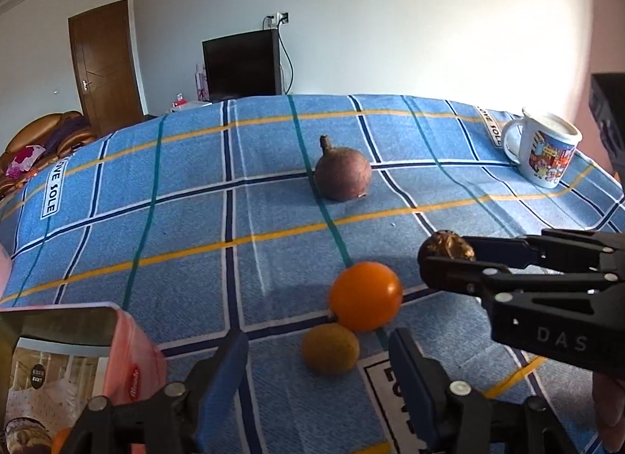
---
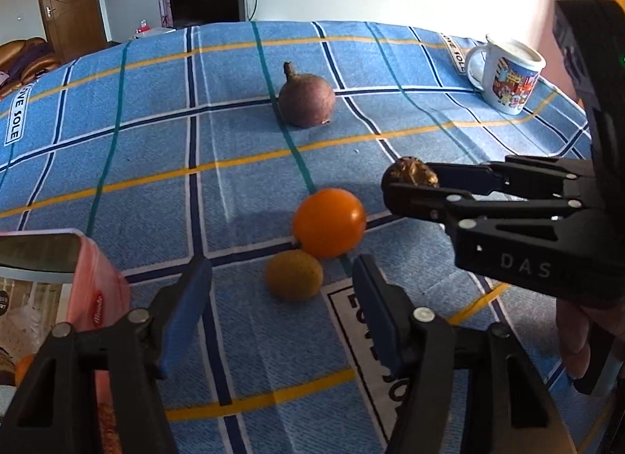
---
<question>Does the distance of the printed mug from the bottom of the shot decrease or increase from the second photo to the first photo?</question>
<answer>decrease</answer>
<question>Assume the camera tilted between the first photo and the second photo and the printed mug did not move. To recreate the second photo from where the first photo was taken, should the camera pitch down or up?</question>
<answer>down</answer>
